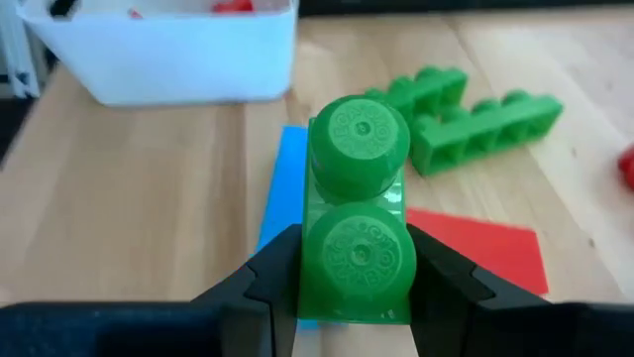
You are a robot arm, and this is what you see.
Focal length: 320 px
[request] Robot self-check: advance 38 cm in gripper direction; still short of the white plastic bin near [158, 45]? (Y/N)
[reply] N
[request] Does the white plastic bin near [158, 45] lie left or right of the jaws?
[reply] left
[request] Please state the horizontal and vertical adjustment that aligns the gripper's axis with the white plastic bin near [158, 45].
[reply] left: 5.0 in, up: 2.6 in
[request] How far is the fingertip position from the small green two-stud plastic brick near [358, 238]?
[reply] 1.4 in
